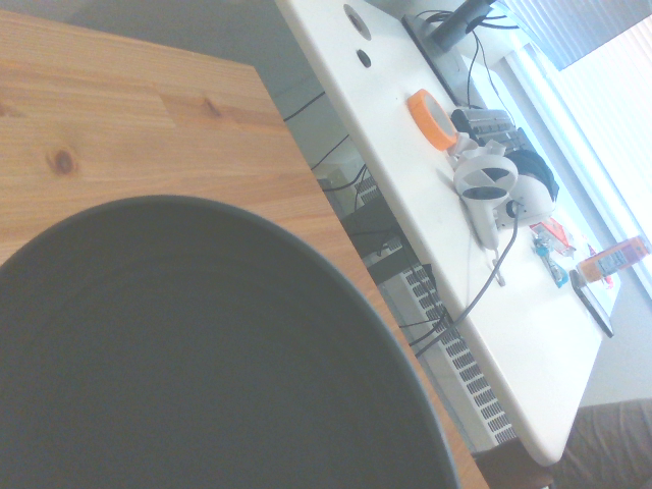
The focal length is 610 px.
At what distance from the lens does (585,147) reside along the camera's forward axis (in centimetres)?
212.4

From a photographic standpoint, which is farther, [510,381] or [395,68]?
[395,68]

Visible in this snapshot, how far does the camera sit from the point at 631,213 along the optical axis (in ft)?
6.877

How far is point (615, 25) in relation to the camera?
1.546 meters

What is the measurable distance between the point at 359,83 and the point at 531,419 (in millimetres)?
515

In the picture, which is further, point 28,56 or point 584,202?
point 584,202

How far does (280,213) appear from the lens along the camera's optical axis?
556 millimetres

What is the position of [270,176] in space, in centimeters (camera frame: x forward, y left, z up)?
(57.3, 4.9, 7.0)

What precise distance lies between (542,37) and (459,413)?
51.77 inches

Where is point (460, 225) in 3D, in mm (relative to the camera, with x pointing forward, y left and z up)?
(944, -211, 40)

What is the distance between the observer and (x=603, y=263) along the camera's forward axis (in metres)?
1.399

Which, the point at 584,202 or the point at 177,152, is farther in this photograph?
the point at 584,202

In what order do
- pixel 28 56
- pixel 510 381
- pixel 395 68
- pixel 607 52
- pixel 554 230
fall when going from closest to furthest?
pixel 28 56, pixel 510 381, pixel 395 68, pixel 554 230, pixel 607 52

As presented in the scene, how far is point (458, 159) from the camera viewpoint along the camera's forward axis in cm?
107.0

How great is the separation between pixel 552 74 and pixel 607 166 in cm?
36.3

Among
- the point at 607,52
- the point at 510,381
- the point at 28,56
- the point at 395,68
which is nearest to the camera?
the point at 28,56

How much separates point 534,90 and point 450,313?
1.612m

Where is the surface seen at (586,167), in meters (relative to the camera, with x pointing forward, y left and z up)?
(2.132, -0.903, 0.290)

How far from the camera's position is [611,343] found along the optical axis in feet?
6.850

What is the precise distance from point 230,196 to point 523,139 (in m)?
1.315

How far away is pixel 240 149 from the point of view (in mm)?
557

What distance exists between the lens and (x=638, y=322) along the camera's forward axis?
2044mm

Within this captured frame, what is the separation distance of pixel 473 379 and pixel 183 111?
1.903 metres
